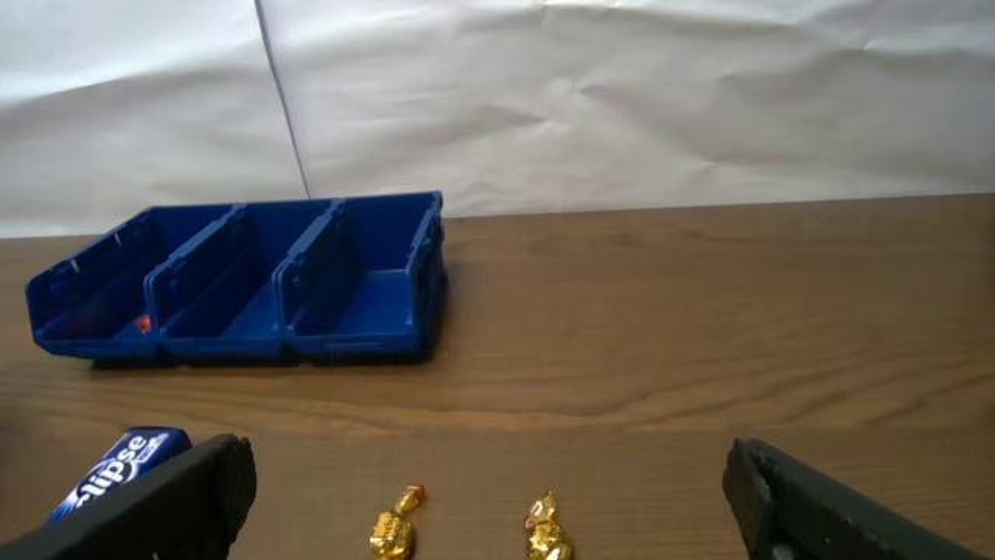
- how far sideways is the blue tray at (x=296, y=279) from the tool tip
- 15 cm left
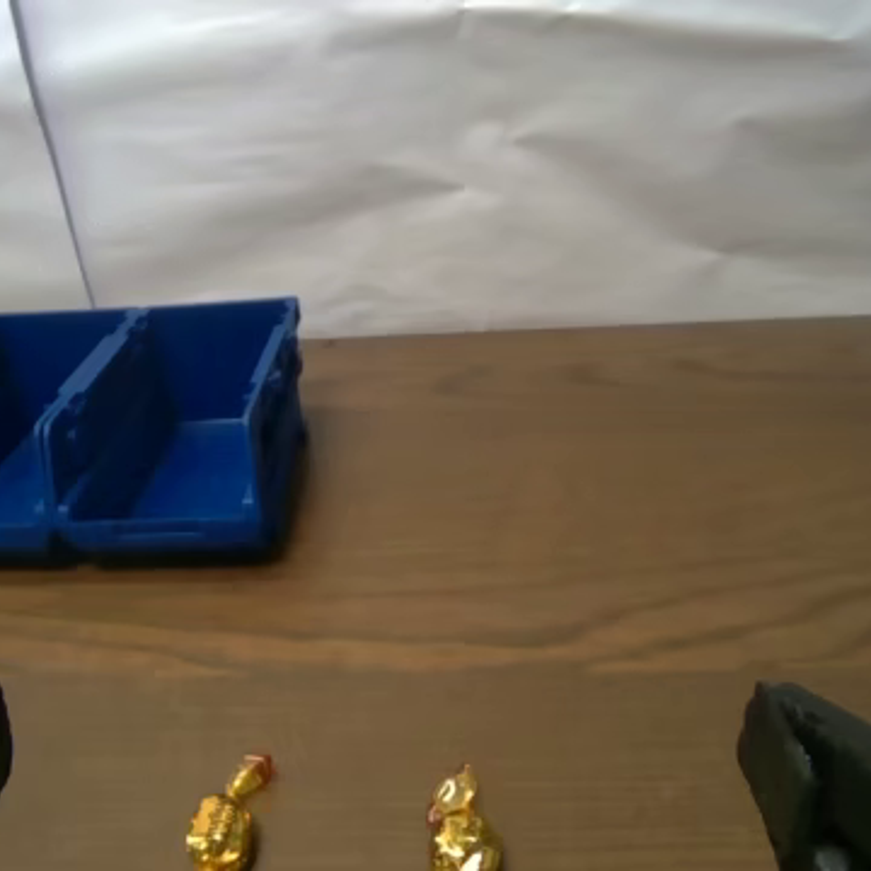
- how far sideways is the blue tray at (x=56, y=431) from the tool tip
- 15 cm left
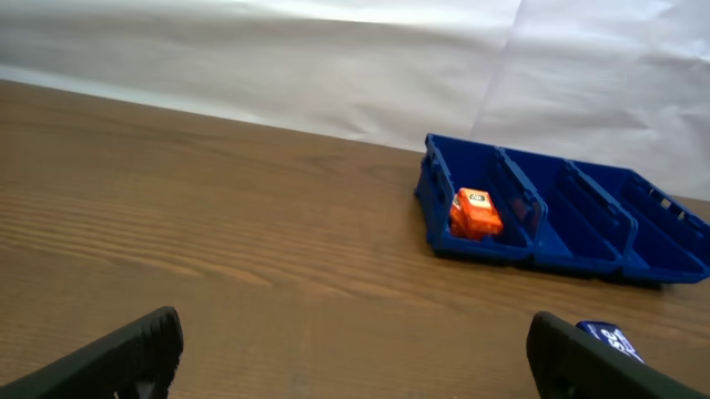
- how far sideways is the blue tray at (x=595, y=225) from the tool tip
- 27 cm right
